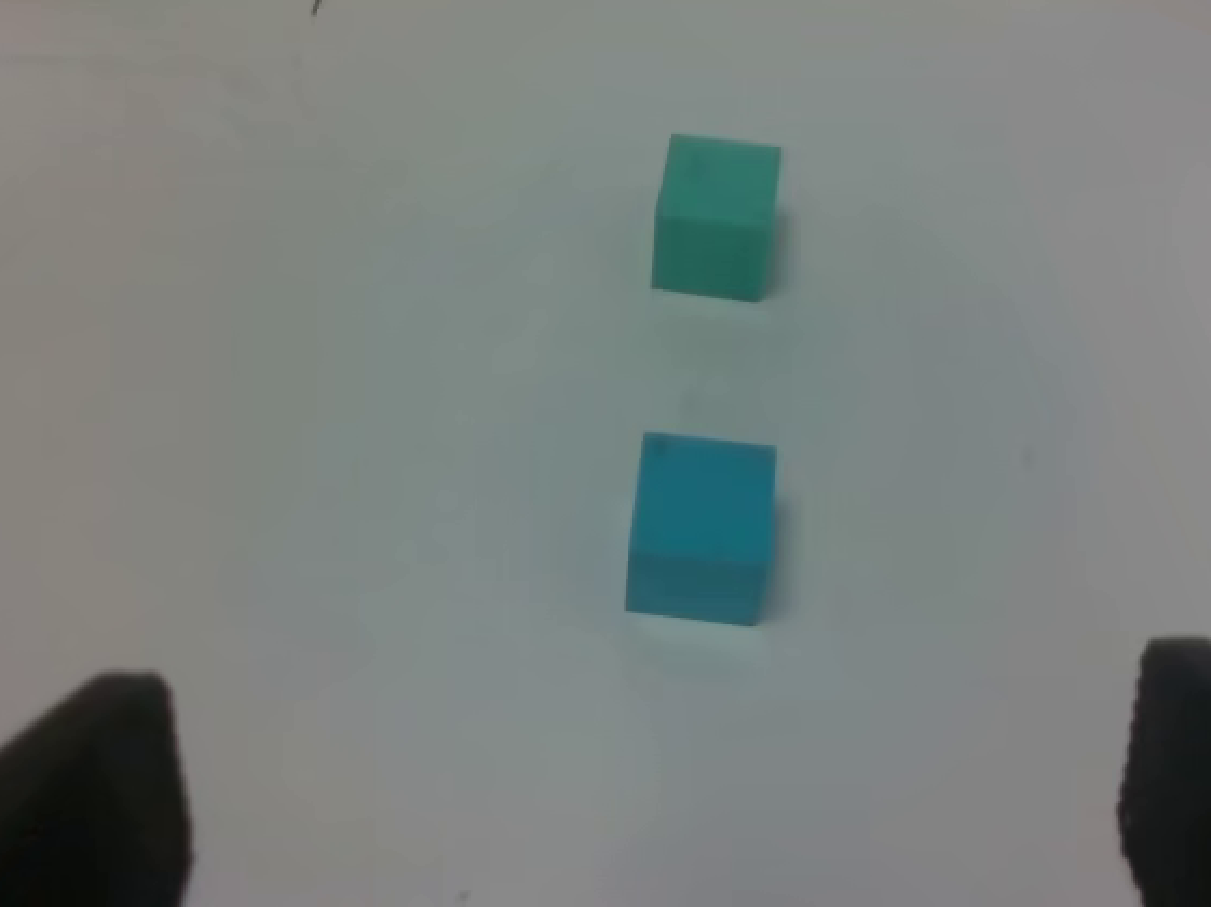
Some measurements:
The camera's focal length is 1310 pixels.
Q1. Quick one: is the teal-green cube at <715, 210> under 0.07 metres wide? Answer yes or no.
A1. yes

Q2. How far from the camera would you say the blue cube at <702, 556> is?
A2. 0.380 metres

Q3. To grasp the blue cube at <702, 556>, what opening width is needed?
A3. 0.041 metres

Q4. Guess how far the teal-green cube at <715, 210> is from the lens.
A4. 0.466 metres

